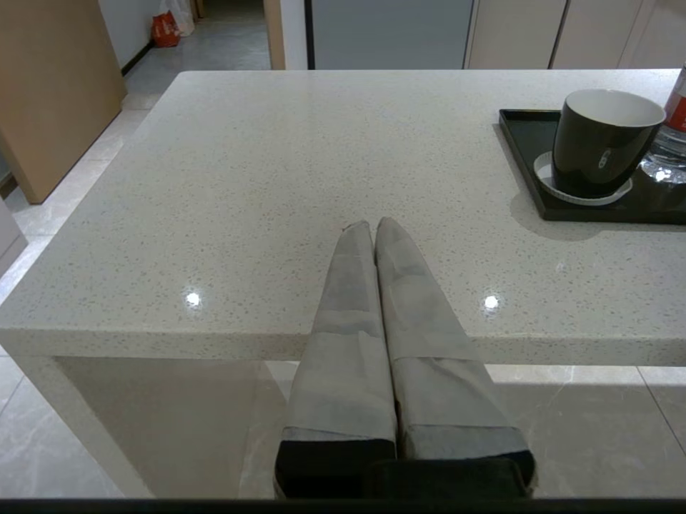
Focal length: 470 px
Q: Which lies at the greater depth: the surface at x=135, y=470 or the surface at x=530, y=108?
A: surface at x=530, y=108
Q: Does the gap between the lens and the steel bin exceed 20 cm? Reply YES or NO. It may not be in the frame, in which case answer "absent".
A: absent
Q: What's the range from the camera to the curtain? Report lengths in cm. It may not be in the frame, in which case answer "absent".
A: absent
